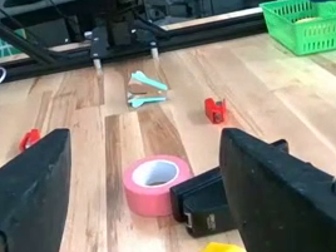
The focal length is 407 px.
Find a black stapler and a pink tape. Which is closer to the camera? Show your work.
Black stapler: pixel (204, 203), depth ≈ 31.5 cm
Pink tape: pixel (155, 186), depth ≈ 35.0 cm
Compare the depths: 31.5 < 35.0
Answer: black stapler
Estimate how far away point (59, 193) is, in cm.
9.0
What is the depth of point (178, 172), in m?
0.366
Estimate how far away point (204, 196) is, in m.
0.321
